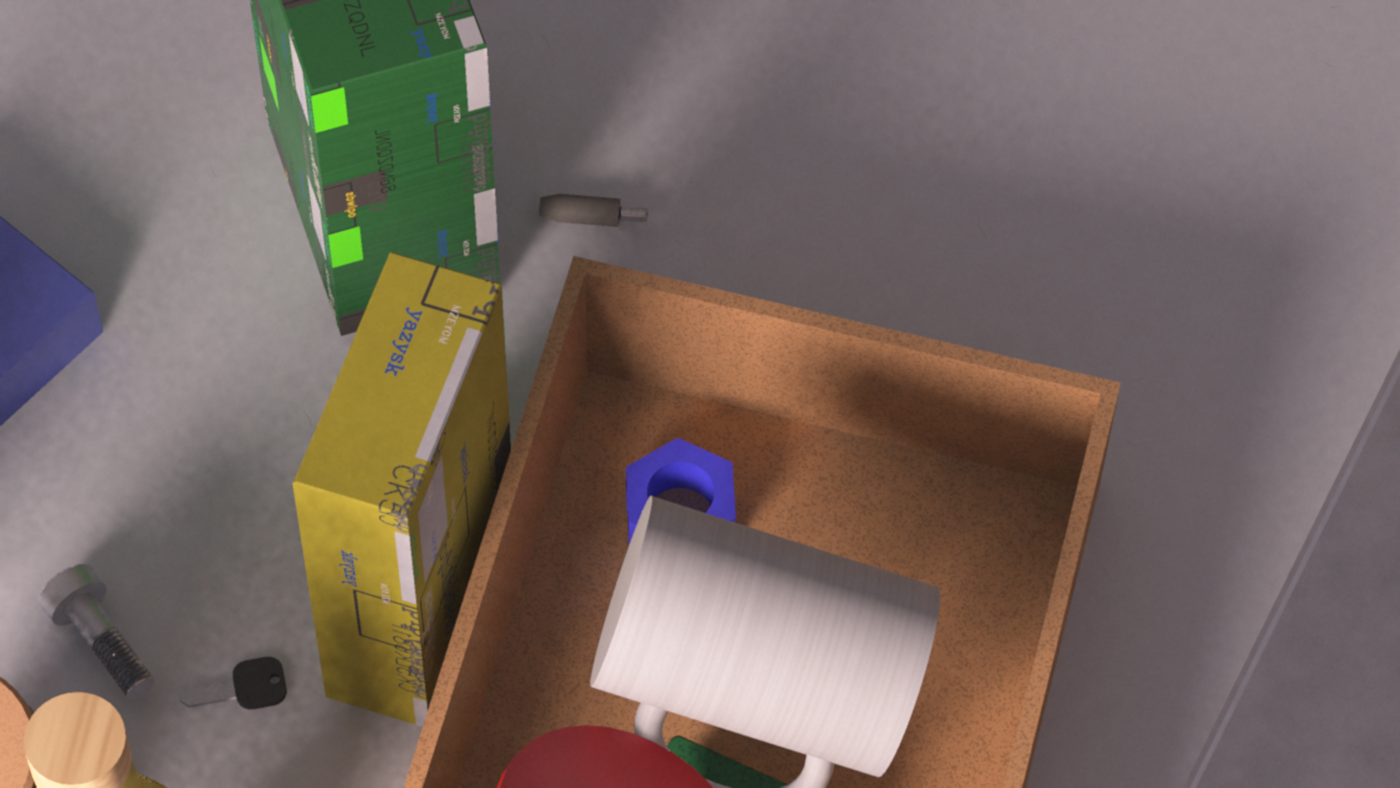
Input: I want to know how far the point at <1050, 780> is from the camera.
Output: about 1.5 m
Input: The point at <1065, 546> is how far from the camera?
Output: about 1.5 m
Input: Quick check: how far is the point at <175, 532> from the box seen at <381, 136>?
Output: about 0.2 m
